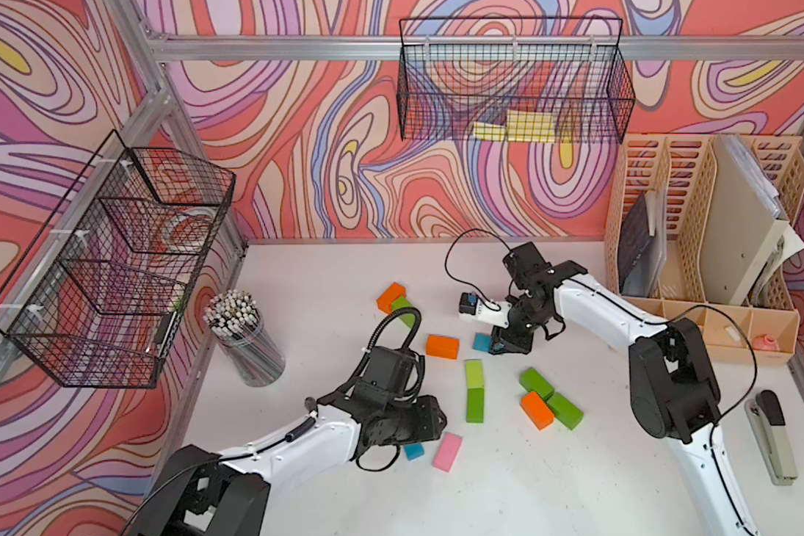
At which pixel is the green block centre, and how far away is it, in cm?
(474, 399), 97.4 cm
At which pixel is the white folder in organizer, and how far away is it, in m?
(747, 235), 0.883 m
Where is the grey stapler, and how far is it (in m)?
(766, 413), 0.913 m
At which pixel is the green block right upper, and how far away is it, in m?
(531, 379), 0.988 m
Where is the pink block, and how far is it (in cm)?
(448, 446), 92.0 cm
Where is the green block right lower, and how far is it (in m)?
(568, 414), 0.939 m
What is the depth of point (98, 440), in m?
0.81
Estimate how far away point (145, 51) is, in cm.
89.2
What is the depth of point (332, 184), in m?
1.15
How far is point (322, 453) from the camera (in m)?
0.58
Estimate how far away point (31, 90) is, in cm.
68.7
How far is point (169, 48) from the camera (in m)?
0.90
